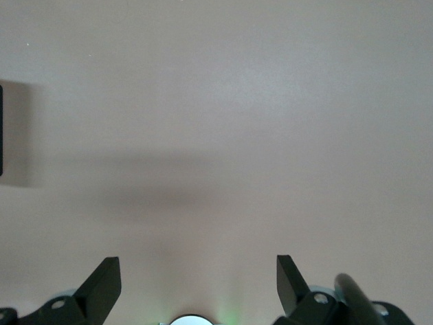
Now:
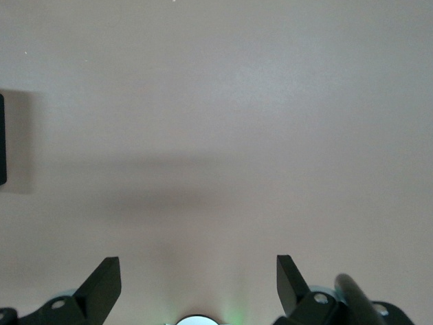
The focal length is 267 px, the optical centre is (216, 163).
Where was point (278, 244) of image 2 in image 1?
[275, 245]
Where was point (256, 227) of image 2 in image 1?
[254, 228]
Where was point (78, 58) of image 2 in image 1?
[82, 52]
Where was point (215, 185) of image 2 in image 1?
[215, 185]
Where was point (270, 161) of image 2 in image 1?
[270, 163]
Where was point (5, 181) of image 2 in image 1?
[0, 174]
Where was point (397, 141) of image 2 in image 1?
[394, 149]
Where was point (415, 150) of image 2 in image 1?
[411, 158]
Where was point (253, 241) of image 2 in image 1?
[250, 242]
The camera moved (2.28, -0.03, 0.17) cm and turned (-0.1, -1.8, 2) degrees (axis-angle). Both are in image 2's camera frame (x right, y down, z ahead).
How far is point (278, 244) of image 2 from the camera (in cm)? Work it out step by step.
Same point in image 1: (275, 245)
Lens distortion: small
With the camera's turn undone = (275, 245) rotated by (0.1, 1.8, -2) degrees = (287, 243)
Parallax in x = 287 - 278 = 9 px, too small to triangulate
Estimated depth ≈ 68.4 cm
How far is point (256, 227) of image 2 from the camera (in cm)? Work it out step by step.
Same point in image 1: (254, 228)
Lens distortion: small
With the camera's turn undone = (254, 228) rotated by (0.1, 1.8, -2) degrees = (265, 226)
Parallax in x = 265 - 256 = 9 px, too small to triangulate
Estimated depth ≈ 67.8 cm
